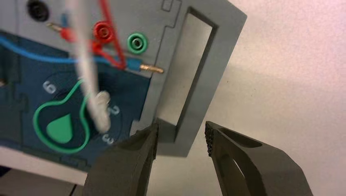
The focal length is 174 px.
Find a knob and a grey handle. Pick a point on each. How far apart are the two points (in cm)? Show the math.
Knob: at (61, 123), depth ≈ 11.9 cm
Grey handle: at (203, 82), depth ≈ 12.3 cm
Difference in the image plane ≈ 10.3 cm
Depth difference = 12.3 - 11.9 = 0.4 cm
Distance = sqrt(difference in the image plane^2 + depth difference^2) = sqrt(10.3^2 + 0.4^2) = 10.3 cm
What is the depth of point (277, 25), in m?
0.180
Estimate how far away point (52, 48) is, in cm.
12.2
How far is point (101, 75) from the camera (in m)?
0.125
